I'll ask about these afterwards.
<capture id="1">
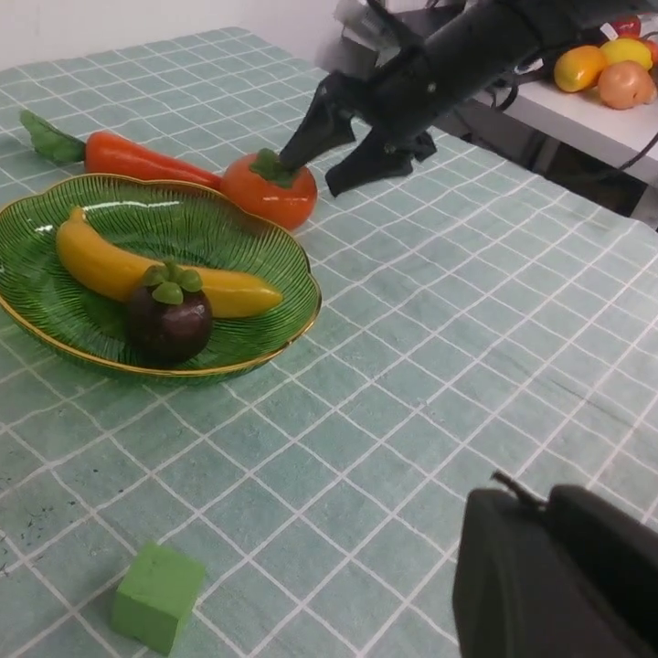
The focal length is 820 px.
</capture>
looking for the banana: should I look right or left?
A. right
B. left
B.
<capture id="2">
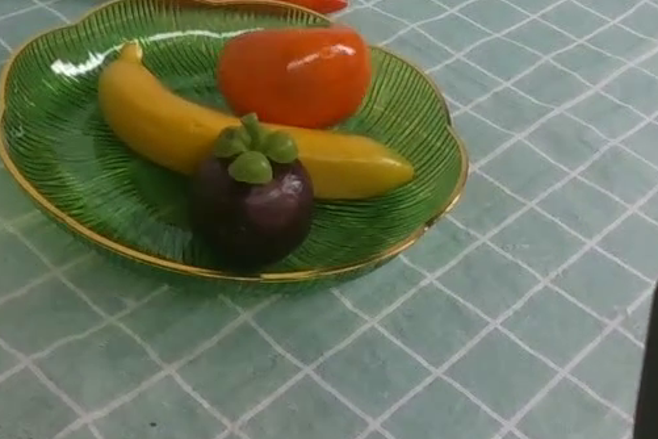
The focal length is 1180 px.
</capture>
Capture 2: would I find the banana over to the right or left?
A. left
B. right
A.
